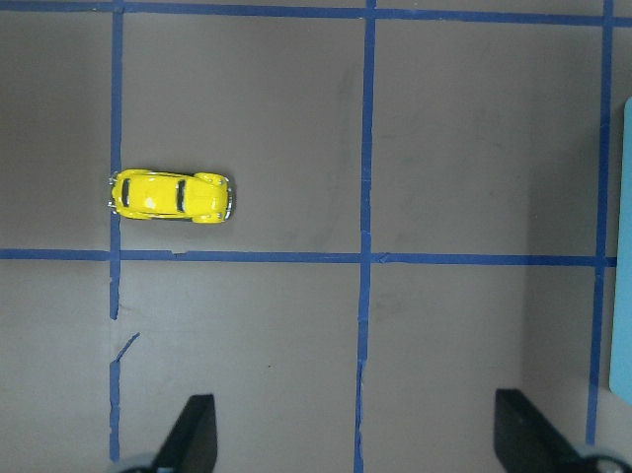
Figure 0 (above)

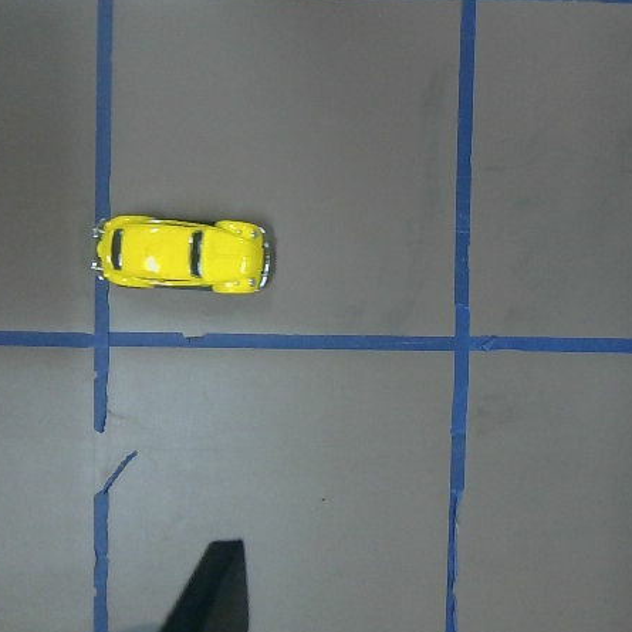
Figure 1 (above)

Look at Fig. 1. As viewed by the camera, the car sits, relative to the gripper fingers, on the left.
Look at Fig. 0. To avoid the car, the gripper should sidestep right.
